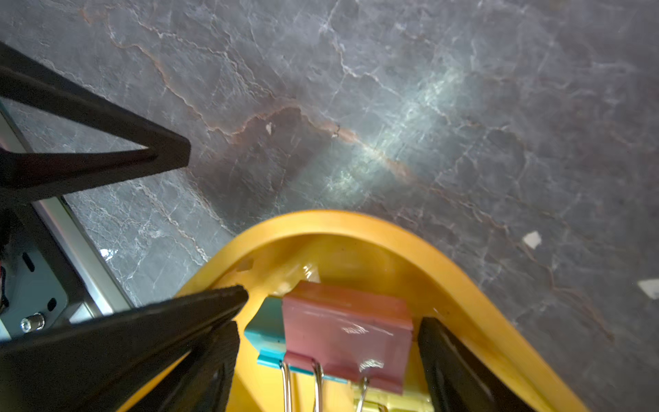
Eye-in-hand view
**At what distance from the camera does the box located at 332,218 appear? A rough figure will do. Reply in plain English.**
The depth of the box located at 332,218 is 6 cm.

**Measure how far the pink clip located at 347,332 is from the gripper's fingertips. A rough figure will do. Reply in plain English.**
The separation between the fingertips and the pink clip located at 347,332 measures 1 cm.

**For alignment with the box located at 332,218, how should the TCP move across and up or down in its own frame? A rough figure will do. Reply in plain English.**
Depth aside, aligning with the box located at 332,218 needs a move of 0 cm to the right and 6 cm up.

